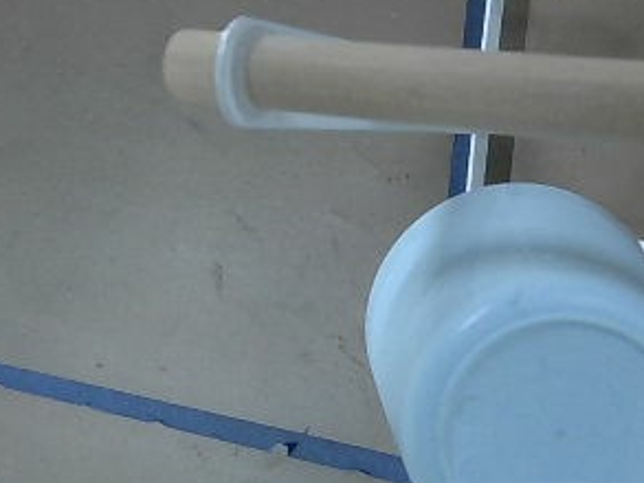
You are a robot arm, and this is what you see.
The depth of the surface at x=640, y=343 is 182 millimetres.
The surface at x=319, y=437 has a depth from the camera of 375 millimetres.
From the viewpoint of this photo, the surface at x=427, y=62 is 165 millimetres away.
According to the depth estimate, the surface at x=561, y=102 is 156 millimetres from the camera.
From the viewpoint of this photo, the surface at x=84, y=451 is 424 millimetres away.
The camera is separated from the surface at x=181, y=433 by 402 millimetres.
